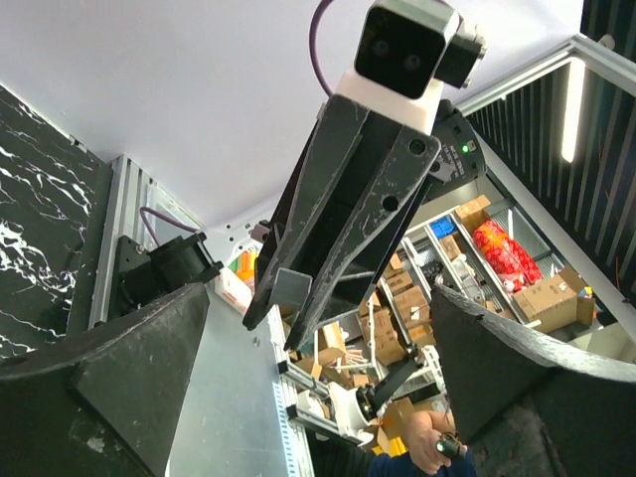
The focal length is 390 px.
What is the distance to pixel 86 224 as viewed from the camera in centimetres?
57.7

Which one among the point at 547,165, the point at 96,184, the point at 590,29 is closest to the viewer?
the point at 96,184

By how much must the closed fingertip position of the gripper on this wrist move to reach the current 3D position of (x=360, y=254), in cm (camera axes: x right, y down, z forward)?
(2.3, -1.3, 5.5)

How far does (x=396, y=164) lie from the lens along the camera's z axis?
7.38 inches

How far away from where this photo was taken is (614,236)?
350.7 centimetres

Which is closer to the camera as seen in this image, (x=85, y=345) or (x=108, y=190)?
(x=85, y=345)

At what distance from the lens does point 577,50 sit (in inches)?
32.92

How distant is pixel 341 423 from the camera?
1037mm

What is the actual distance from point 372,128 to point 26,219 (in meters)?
0.484

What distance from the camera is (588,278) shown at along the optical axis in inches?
149.59

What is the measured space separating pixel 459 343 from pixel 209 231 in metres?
0.475

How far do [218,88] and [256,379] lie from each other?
59.1 centimetres

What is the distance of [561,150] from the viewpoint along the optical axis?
3.558m

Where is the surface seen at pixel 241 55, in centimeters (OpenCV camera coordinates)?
(-13.6, -32.9, 67.8)

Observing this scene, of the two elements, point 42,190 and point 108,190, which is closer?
point 42,190

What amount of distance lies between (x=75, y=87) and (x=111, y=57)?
3.34 inches

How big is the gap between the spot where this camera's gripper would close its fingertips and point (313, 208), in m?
0.045

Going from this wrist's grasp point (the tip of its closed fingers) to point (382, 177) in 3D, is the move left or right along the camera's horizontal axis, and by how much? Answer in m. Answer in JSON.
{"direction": "right", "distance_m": 0.032}

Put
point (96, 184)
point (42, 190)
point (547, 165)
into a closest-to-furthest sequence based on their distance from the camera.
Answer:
point (42, 190)
point (96, 184)
point (547, 165)

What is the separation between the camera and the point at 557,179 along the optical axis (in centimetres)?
381.6

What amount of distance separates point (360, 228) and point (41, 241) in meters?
0.485

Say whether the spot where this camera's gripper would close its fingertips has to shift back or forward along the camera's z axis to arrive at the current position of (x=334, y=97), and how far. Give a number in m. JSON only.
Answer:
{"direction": "forward", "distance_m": 0.045}

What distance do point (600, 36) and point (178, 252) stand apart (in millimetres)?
3403

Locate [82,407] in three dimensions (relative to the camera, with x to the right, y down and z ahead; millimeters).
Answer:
(-45, 32, 73)

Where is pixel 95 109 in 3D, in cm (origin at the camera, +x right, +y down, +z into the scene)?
(-39.5, -23.4, 67.7)

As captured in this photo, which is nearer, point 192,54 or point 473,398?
point 473,398

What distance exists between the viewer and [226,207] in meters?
0.944
